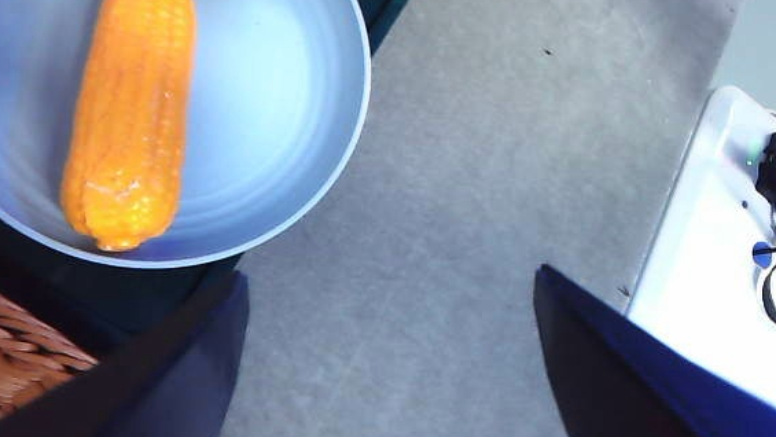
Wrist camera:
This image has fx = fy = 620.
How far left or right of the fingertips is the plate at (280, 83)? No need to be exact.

Left 6 cm.

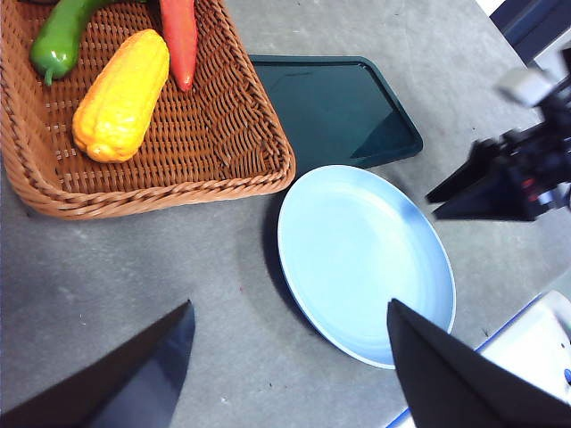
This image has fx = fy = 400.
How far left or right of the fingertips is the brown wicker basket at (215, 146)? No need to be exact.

Left 7 cm.

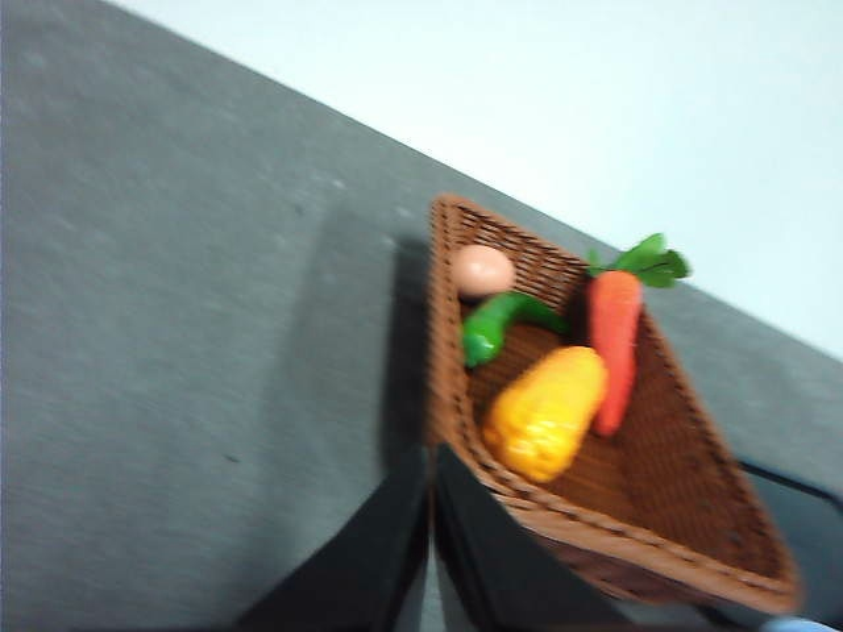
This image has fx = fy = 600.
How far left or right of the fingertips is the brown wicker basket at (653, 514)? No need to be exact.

Right 13 cm.

